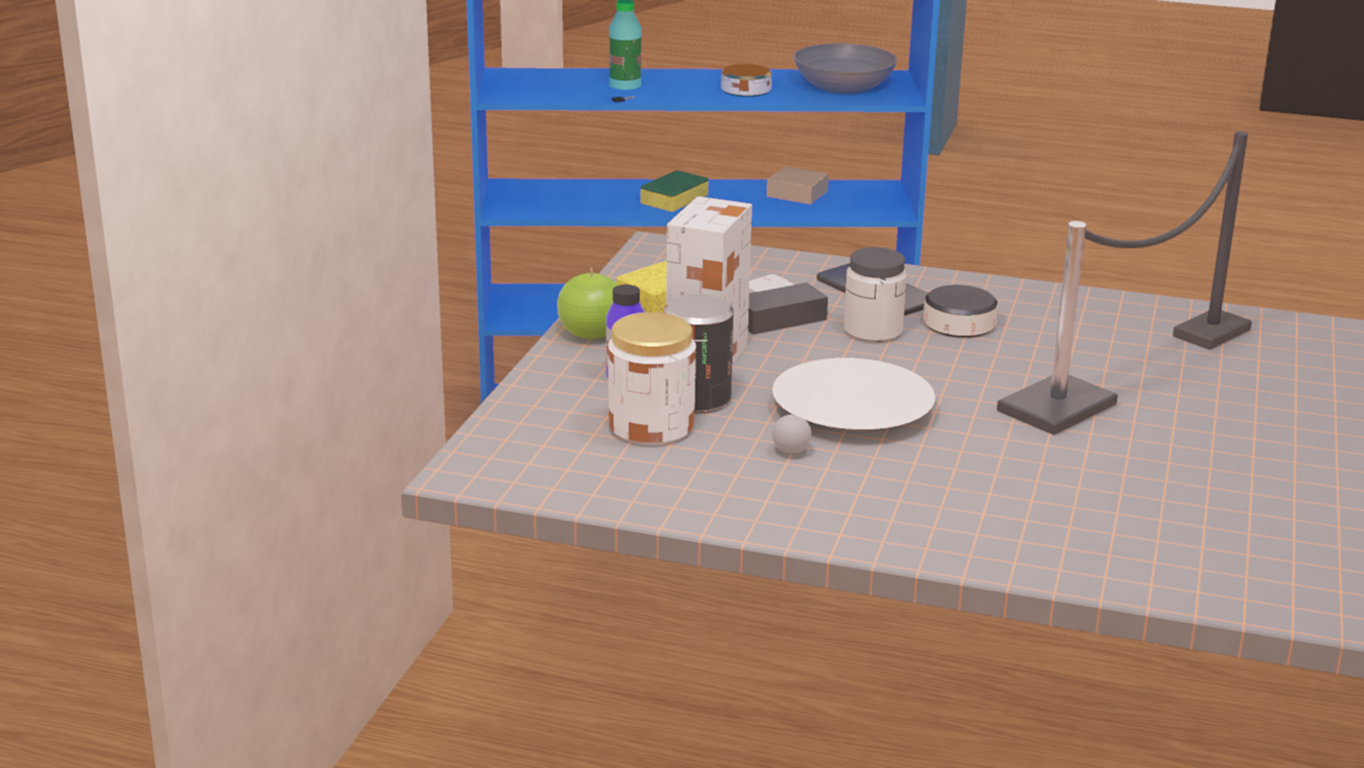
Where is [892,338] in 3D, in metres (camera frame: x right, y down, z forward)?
(0.244, -0.052, 2.188)

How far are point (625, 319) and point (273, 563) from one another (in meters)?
0.599

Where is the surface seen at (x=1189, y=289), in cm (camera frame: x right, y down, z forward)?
(108.4, -20.1, 403.7)

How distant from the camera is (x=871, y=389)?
2.062 meters

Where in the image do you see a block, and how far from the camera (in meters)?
[785,308], 2.204 meters

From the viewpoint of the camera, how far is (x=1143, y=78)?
5.466 m

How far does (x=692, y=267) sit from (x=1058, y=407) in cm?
41.9

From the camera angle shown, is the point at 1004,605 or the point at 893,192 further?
the point at 893,192

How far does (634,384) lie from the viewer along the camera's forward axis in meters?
1.911

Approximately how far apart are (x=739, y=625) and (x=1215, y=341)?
93.8 cm

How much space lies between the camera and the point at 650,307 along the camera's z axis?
2.219 meters

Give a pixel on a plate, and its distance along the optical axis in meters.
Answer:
(853, 394), 2.050 meters

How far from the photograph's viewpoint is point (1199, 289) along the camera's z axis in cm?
403.8

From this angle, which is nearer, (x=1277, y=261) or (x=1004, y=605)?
(x=1004, y=605)

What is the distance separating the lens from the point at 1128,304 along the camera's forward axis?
2295 millimetres

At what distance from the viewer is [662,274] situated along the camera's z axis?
225.9cm

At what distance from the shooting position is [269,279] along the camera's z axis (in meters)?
2.147

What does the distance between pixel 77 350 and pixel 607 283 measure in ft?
6.164

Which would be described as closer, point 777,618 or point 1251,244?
point 777,618
